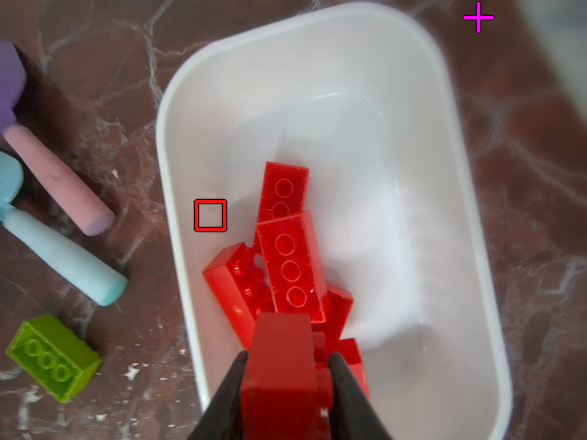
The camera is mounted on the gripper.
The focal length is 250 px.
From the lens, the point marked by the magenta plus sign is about nineteen centimetres away.
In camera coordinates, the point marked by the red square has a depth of seventeen centimetres.
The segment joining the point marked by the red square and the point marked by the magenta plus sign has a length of twenty-four centimetres.
